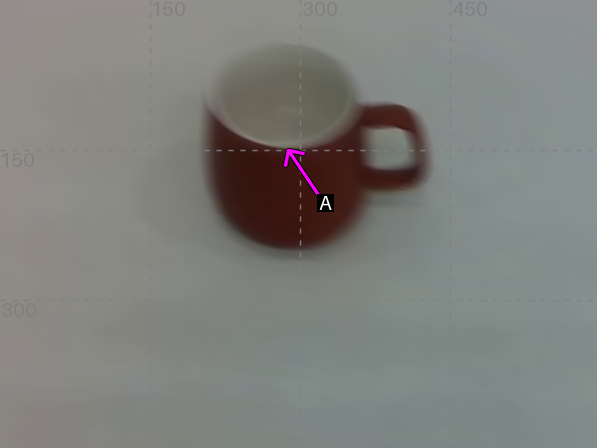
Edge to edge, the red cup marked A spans 0.101 metres.
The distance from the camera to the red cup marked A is 0.483 metres.
